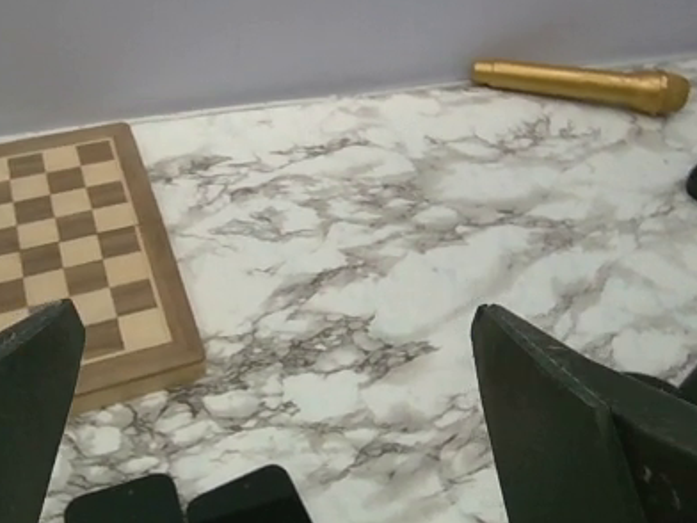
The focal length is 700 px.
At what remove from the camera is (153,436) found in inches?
18.91

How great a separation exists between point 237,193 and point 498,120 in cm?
30.6

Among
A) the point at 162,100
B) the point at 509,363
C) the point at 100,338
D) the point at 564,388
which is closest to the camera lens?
the point at 564,388

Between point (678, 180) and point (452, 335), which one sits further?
point (678, 180)

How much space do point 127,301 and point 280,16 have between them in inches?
12.91

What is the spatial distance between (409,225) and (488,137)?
165 mm

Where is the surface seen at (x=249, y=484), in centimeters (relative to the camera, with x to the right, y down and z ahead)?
(-6.5, 14.6, 45.8)

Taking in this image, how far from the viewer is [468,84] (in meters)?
0.803

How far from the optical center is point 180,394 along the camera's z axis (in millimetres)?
503

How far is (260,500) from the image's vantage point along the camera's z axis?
17.82 inches

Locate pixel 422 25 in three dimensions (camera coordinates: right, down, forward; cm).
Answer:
(7.8, -25.2, 74.1)

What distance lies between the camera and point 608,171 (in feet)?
2.375

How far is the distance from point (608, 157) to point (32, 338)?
2.331 ft

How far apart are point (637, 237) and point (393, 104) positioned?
28.3cm

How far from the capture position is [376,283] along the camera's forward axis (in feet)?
1.945

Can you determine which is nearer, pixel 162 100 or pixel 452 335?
pixel 452 335

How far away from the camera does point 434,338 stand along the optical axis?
0.562 meters

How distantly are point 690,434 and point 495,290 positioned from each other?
0.525 m

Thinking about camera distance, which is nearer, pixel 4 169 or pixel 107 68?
pixel 4 169

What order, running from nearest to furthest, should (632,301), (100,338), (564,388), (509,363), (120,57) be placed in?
(564,388), (509,363), (100,338), (632,301), (120,57)

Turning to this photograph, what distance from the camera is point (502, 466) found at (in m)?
0.133

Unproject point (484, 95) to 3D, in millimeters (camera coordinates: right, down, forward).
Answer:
(153, -188, 792)

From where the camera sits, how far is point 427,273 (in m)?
0.607
